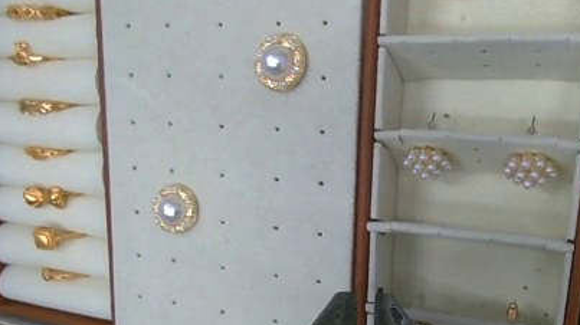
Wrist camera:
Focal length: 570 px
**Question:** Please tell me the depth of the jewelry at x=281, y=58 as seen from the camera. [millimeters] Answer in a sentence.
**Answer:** In this image, the depth of the jewelry at x=281, y=58 is roughly 154 millimeters.

